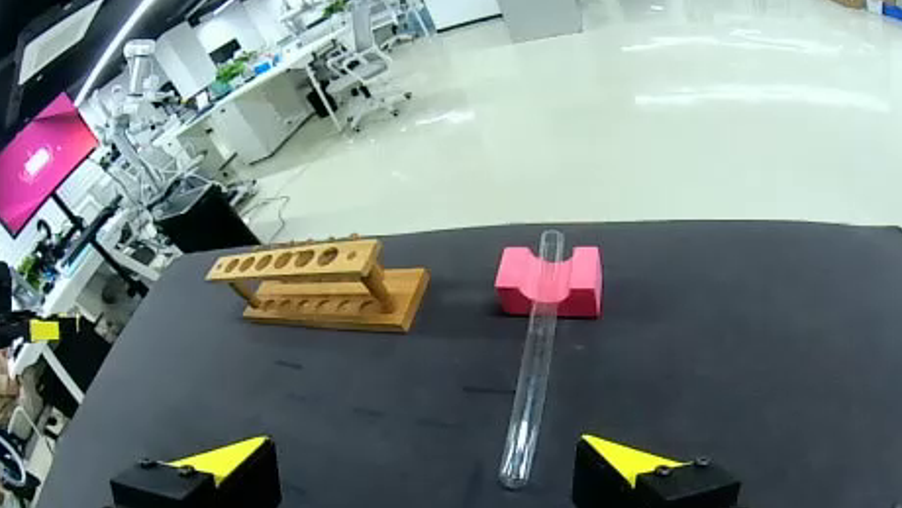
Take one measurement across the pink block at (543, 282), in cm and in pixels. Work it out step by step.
Physical size: about 8.0 cm
Edge pixels: (497, 282), (601, 282)
Size in pixels = 601 - 497 = 104 px
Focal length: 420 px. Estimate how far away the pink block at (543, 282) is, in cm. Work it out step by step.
Depth = focal length * physical size / size in pixels = 420 * 8.0 / 104 = 32.3 cm
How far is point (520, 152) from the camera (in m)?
1.987
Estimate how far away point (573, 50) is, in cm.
274.7
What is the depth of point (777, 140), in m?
1.390
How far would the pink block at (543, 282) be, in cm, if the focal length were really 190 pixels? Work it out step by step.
Depth = focal length * physical size / size in pixels = 190 * 8.0 / 104 = 14.6 cm
